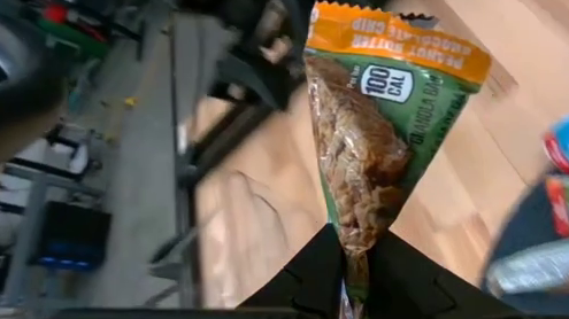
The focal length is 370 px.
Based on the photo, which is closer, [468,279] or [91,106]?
[468,279]

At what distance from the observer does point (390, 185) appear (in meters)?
0.08

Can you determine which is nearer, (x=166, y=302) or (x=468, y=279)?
(x=468, y=279)

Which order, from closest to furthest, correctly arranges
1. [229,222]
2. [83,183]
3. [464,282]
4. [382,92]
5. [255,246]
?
1. [464,282]
2. [382,92]
3. [255,246]
4. [229,222]
5. [83,183]

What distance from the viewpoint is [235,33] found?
32.8 cm

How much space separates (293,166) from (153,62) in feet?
13.60

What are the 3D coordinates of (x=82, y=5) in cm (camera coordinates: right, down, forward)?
(-238.8, -183.5, 472.4)

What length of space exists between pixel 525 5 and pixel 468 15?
0.185ft

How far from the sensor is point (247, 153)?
60.3 cm

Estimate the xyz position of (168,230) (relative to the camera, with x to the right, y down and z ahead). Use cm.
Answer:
(-81.9, 50.6, 271.9)

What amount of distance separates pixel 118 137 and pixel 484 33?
4391mm

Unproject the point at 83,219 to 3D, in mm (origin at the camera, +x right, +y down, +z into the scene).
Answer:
(-1740, 530, 3384)

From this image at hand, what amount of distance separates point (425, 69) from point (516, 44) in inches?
12.51

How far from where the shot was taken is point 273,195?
20.43 inches

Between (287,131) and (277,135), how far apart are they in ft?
0.07

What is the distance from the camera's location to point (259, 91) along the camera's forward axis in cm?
30.0

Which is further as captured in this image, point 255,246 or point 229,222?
point 229,222

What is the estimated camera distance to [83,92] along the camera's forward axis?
5.71 metres

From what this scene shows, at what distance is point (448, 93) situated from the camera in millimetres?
82

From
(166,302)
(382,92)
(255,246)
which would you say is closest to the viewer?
(382,92)

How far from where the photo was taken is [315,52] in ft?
0.31

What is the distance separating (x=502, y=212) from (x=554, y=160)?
0.06m

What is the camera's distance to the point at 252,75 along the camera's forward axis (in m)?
0.30
